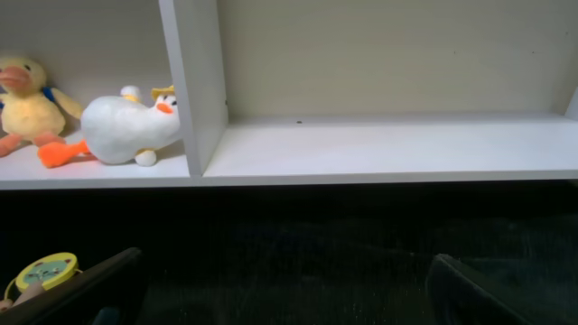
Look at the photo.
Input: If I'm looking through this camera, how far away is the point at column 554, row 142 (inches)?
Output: 14.8
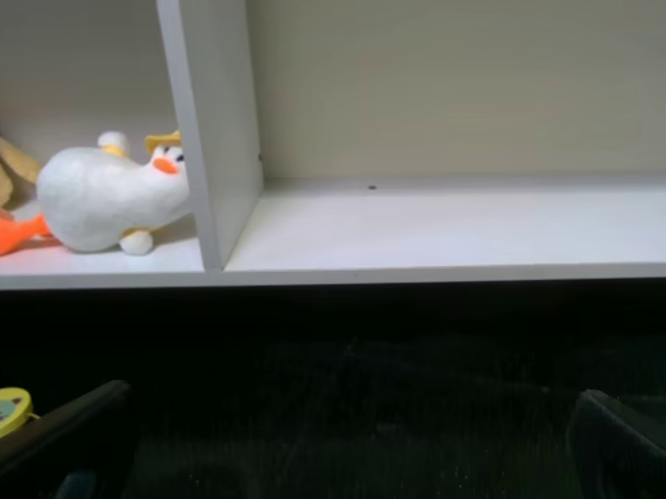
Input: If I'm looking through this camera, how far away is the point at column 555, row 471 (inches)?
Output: 10.5
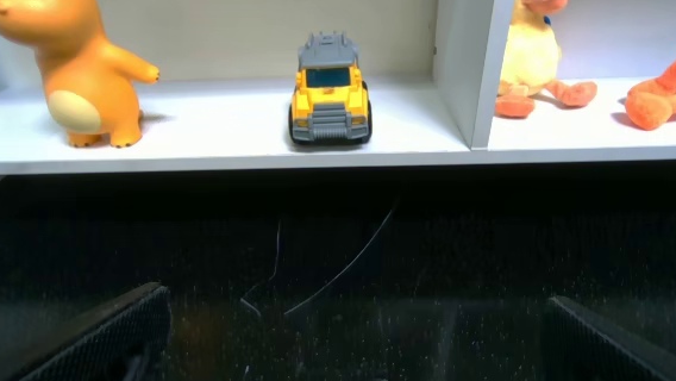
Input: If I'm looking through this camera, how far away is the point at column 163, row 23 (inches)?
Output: 16.8
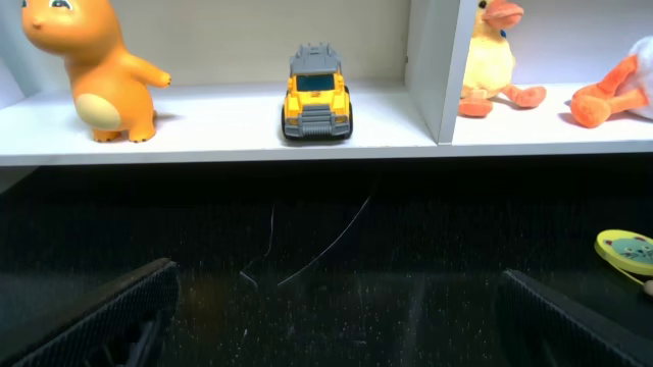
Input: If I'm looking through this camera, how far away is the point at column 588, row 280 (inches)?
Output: 10.7
